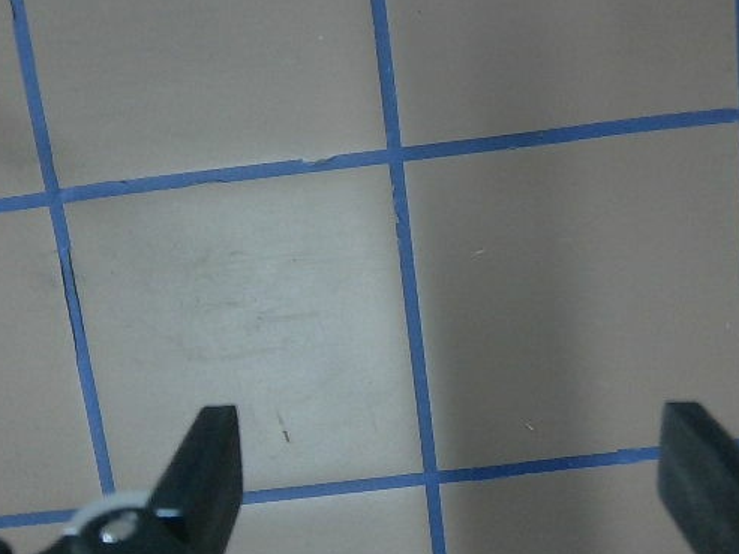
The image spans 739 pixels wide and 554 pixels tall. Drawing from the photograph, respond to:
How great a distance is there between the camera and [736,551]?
0.358ft

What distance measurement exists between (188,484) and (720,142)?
17.80 inches

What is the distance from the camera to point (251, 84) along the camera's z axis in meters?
0.469

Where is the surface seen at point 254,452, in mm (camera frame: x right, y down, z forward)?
(-84, 129, 523)

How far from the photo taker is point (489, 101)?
46.3cm

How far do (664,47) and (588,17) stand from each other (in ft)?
0.180

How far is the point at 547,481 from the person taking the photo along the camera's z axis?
1.692 feet

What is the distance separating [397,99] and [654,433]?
0.987 feet

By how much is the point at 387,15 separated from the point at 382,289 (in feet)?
0.607

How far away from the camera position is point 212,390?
0.514m

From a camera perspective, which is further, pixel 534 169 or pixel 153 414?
pixel 153 414

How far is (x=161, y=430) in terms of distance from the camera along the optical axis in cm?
52.3

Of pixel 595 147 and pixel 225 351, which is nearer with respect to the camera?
pixel 595 147

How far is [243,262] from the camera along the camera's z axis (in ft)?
1.621

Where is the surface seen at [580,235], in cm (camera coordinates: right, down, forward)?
(14.6, -2.8, 47.8)

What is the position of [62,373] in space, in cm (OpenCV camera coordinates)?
(-22.1, 6.9, 51.8)

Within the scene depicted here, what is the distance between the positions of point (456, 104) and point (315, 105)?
0.311 ft

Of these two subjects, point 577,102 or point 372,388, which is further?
point 372,388

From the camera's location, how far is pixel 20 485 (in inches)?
21.15

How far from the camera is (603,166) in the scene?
18.42 inches
